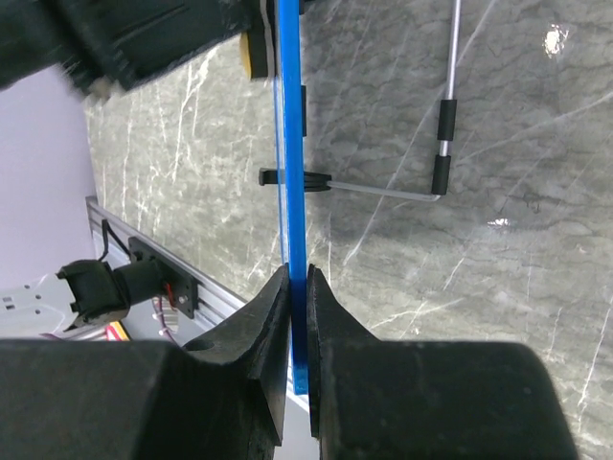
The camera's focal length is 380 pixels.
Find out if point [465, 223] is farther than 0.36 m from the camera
No.

